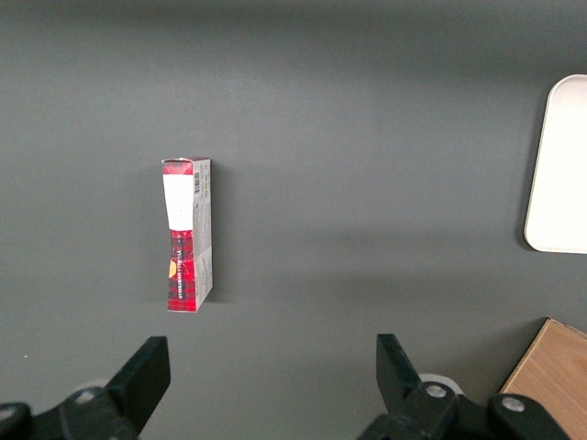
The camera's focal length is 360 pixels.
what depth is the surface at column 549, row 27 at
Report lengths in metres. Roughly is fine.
roughly 0.50 metres
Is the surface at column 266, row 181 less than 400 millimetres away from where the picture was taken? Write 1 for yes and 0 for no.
0
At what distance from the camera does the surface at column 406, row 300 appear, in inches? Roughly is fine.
roughly 23 inches
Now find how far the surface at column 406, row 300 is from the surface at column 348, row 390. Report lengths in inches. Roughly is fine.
roughly 7 inches
